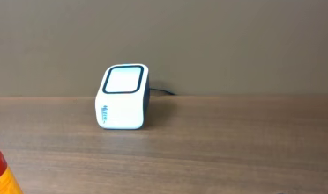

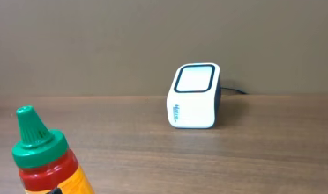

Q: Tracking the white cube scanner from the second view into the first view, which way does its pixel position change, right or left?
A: left
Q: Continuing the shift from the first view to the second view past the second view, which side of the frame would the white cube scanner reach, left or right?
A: right
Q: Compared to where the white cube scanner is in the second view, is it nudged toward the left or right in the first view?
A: left
